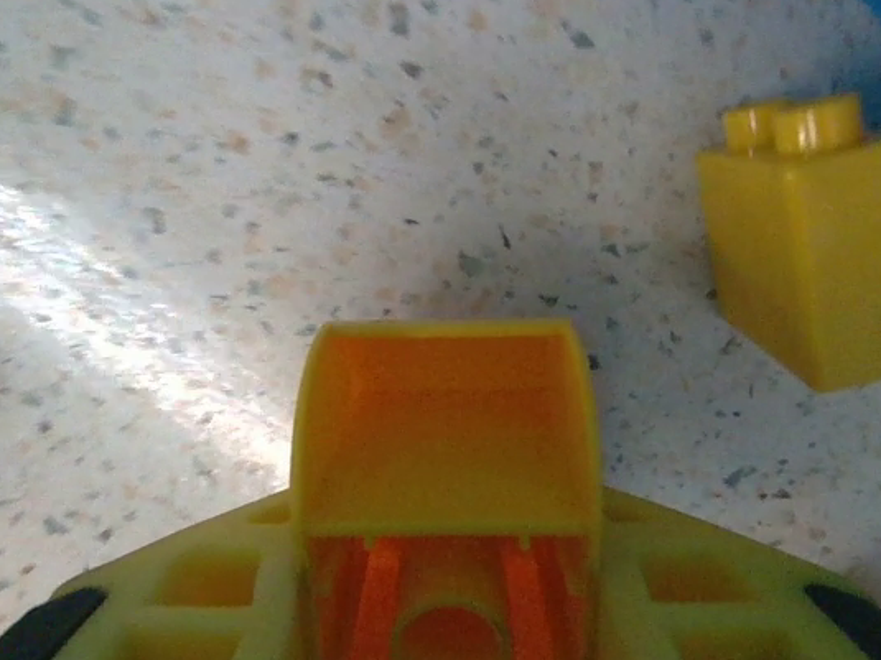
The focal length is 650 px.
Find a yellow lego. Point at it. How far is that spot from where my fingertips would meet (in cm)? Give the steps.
Where the fingertips would meet: at (450, 517), depth ≈ 9.3 cm
Yellow lego: at (839, 247), depth ≈ 7.4 cm
Forward = object depth - fingertip depth = 7.4 - 9.3 = -1.9 cm
Right of the fingertips ≈ 4.5 cm
Down from the fingertips ≈ -3.8 cm
Total distance = √(forward² + right² + down²) = √((-1.9)² + 4.5² + (-3.8)²) = 6.2 cm
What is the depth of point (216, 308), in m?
0.11
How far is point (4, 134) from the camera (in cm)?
10.4
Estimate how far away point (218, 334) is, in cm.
11.2
